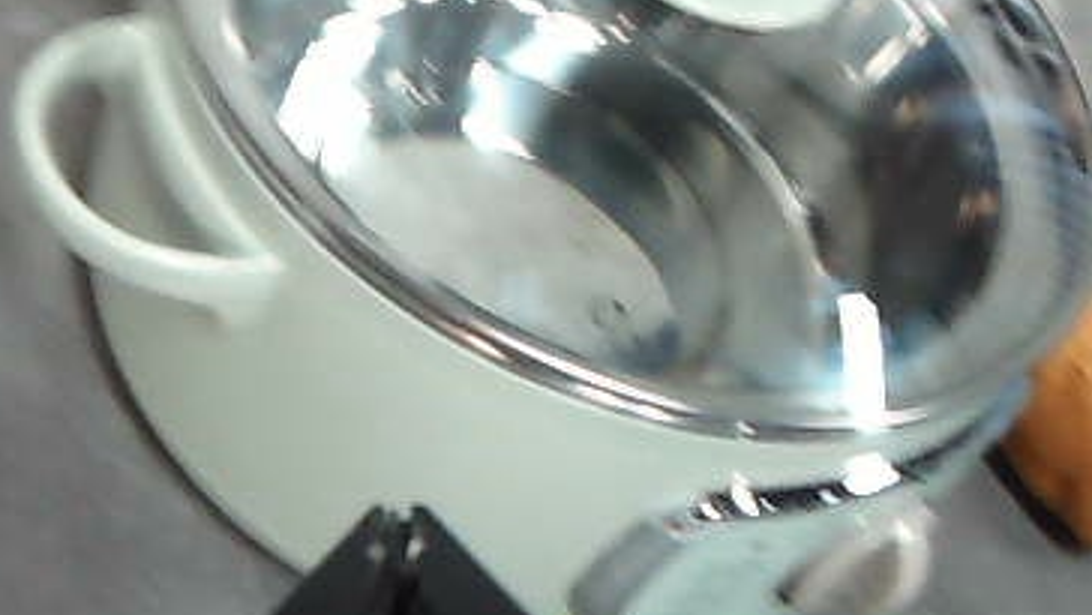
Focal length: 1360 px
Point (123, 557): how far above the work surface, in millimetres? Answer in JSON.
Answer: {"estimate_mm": 0}
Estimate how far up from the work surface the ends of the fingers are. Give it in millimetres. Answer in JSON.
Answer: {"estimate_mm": 221}
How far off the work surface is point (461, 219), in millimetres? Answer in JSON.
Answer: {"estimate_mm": 18}
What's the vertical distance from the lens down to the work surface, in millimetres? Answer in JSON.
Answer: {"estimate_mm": 340}
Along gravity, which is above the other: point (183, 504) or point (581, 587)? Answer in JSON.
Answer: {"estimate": "point (581, 587)"}
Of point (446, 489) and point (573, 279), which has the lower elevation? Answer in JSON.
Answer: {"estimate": "point (573, 279)"}
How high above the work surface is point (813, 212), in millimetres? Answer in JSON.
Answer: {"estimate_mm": 76}
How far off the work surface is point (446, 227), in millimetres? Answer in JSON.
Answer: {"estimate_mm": 18}
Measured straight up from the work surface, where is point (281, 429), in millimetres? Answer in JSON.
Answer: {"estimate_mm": 76}
